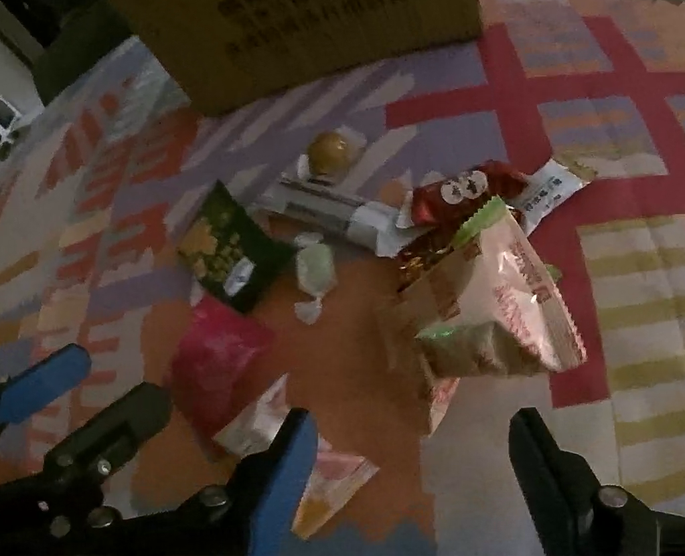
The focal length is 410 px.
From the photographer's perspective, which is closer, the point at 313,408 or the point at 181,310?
the point at 313,408

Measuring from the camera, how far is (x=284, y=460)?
9.3 cm

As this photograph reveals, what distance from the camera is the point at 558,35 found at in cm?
22.6

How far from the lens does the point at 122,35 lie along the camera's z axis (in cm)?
70.6

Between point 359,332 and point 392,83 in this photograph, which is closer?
point 359,332

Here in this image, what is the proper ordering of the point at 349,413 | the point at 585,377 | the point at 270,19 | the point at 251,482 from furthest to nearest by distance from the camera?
the point at 270,19, the point at 349,413, the point at 585,377, the point at 251,482

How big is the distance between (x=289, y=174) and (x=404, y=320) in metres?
0.142

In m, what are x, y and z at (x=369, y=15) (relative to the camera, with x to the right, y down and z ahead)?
(0.011, -0.175, 0.235)

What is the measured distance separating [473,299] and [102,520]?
0.127m

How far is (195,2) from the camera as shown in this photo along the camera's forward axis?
0.712 feet

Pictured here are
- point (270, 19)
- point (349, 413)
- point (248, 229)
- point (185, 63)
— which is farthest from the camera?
point (185, 63)

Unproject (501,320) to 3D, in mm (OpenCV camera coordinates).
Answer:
(51, 14, 127)

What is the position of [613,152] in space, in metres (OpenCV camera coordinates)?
(0.139, -0.070, 0.176)

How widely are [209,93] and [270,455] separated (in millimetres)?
290

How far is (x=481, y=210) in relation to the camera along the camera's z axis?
165 millimetres

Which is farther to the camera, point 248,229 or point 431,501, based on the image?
point 248,229

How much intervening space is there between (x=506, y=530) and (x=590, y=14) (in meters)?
0.343

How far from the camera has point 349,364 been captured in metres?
0.187

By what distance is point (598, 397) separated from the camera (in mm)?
138

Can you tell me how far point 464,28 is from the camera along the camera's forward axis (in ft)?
0.781

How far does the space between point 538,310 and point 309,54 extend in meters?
0.240

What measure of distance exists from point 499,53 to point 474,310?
204 mm

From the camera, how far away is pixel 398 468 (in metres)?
0.160
